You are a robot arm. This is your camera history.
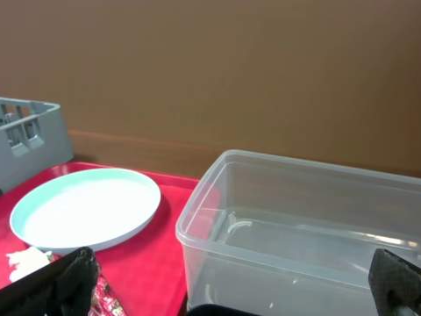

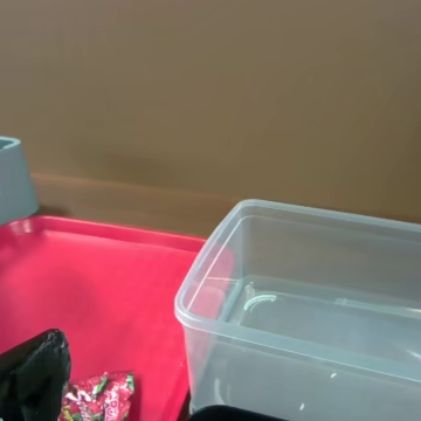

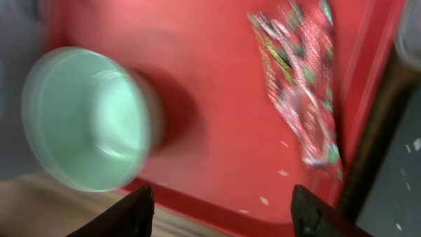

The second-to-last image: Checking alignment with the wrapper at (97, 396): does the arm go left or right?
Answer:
left
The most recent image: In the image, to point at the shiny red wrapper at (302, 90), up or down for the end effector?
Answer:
up
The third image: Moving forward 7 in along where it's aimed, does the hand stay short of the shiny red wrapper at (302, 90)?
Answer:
no
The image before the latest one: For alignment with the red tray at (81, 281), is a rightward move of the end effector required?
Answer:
no
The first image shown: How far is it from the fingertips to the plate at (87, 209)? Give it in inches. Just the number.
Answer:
14.4
